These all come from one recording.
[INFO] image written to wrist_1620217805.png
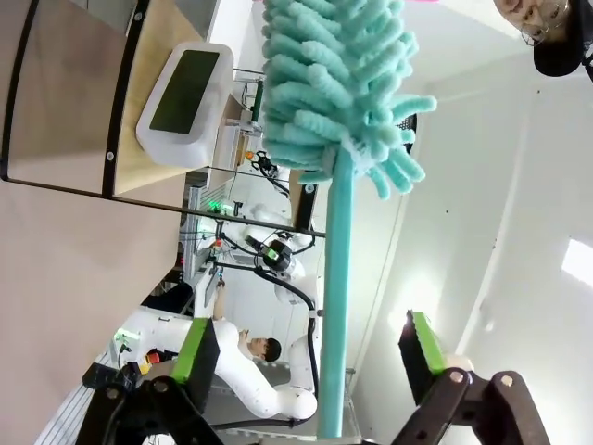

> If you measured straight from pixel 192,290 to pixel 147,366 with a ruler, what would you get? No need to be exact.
Around 1.1 m, point to point.
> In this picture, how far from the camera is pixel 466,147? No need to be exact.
Maybe 2.6 m.
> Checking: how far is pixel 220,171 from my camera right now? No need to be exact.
It's roughly 2.2 m from the lens.
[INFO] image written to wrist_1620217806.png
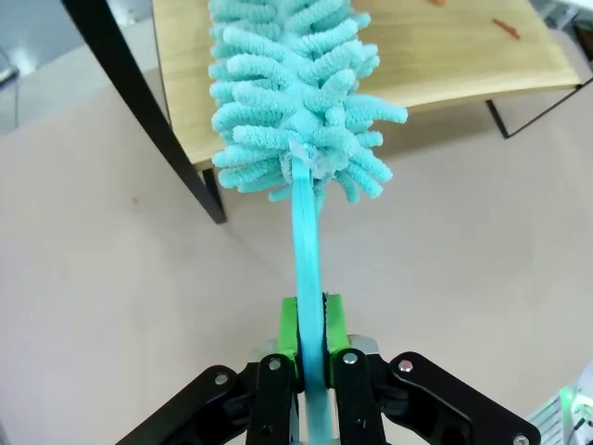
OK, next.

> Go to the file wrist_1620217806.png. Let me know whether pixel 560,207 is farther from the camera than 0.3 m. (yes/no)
yes
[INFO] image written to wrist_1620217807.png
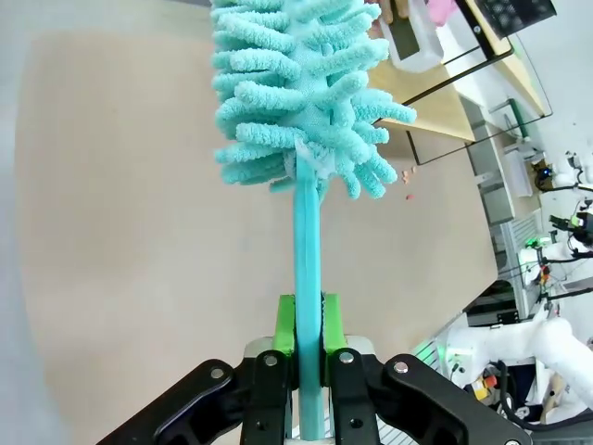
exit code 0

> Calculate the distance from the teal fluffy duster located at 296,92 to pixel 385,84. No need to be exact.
I get 0.4 m.
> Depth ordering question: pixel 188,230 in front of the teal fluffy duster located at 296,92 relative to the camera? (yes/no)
no
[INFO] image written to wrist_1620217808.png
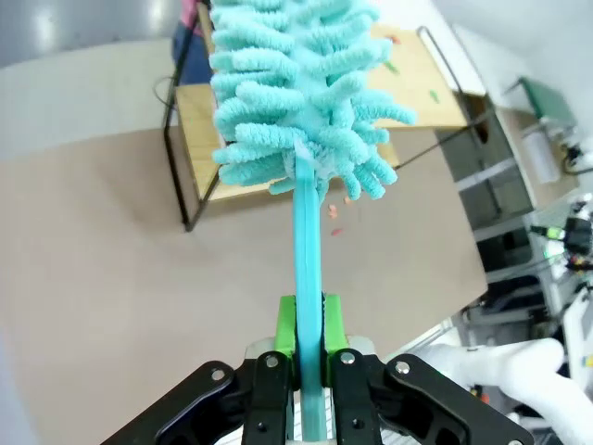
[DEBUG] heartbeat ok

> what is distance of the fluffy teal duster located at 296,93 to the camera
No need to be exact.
Its depth is about 0.1 m.
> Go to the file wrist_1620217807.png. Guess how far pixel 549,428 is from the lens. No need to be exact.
The depth is 0.6 m.
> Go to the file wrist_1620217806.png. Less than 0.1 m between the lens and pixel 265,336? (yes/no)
no
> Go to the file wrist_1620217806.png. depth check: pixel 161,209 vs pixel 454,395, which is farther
Pixel 161,209 is farther.
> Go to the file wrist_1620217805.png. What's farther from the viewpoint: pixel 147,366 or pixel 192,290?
That would be pixel 192,290.
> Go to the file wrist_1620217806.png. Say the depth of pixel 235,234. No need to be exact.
That's 0.3 m.
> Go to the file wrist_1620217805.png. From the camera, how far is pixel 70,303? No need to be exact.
That's 0.5 m.
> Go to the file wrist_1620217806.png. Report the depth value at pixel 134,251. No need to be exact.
Approximately 0.3 m.
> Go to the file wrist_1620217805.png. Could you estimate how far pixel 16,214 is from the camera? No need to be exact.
Close to 0.3 m.
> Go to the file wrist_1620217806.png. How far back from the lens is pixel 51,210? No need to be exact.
0.3 m, roughly.
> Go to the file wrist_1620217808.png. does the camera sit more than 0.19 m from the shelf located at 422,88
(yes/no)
yes
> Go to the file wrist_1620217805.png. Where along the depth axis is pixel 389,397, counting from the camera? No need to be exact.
I'd say 3.4 m.
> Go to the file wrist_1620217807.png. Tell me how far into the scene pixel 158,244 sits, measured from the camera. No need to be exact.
It's about 0.4 m away.
